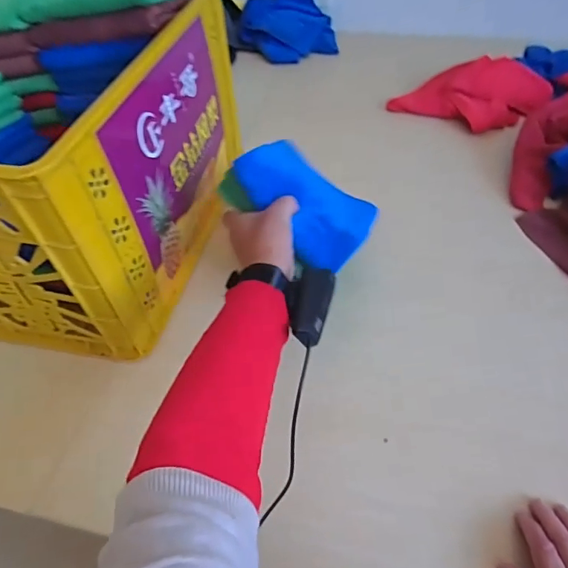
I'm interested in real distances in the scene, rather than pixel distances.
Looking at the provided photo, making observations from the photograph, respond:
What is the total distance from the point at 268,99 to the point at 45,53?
19.33 inches

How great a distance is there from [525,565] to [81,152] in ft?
1.769

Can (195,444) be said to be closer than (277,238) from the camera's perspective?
Yes

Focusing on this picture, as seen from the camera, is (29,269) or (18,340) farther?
(18,340)

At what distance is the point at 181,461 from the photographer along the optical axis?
0.295 meters

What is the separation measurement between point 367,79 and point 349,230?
656 mm

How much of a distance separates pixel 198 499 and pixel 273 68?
1.114 m

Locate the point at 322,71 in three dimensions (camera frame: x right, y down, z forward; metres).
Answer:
(0.094, -0.520, 1.127)

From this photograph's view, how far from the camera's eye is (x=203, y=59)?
0.637m

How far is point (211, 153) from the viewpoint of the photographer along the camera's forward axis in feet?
2.268

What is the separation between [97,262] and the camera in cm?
45.9

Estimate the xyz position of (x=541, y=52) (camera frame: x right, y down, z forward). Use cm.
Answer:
(56.8, -51.0, 100.3)

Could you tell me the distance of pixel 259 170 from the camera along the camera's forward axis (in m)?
0.525

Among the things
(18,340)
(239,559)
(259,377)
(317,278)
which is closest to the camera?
(239,559)

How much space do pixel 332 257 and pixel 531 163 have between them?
0.480 meters

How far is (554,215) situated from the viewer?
71.6cm

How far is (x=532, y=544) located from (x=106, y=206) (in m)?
0.504

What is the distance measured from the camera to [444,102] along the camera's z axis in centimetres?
91.1

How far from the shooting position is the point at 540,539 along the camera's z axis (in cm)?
39.0

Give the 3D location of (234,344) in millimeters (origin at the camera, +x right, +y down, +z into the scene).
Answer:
(-38, 47, 354)

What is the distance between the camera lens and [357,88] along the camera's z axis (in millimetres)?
1038

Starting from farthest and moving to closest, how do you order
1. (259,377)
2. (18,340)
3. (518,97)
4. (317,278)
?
1. (518,97)
2. (18,340)
3. (317,278)
4. (259,377)

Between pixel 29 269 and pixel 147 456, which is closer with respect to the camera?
pixel 147 456
